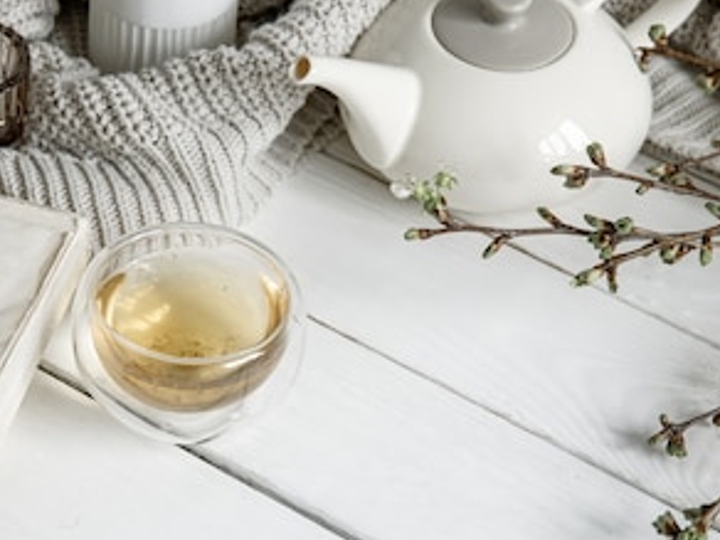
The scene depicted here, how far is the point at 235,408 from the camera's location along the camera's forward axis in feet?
2.64

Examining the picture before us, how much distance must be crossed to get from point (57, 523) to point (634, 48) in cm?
41

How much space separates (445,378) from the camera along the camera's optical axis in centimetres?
86

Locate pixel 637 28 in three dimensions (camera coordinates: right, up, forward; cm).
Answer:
(15, 13, 98)

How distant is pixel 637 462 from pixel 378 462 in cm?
12

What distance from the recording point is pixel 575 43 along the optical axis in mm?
903

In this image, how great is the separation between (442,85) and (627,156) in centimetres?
11

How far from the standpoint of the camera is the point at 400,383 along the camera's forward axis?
852 millimetres

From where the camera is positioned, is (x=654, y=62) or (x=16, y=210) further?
(x=654, y=62)

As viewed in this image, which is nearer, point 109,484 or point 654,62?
point 109,484

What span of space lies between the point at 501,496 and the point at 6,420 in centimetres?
23

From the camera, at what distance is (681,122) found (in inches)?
39.2

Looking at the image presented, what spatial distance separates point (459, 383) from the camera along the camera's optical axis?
2.81ft

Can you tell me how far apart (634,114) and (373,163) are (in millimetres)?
136

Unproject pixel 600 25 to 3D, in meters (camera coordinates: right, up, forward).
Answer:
(0.12, 0.13, 0.93)

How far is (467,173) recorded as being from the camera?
0.89 metres

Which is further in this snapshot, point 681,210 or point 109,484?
point 681,210

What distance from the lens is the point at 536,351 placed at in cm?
88

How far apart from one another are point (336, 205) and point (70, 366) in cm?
18

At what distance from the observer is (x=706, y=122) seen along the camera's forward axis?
100 centimetres

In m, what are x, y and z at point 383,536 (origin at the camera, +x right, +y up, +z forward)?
(0.01, -0.12, 0.78)
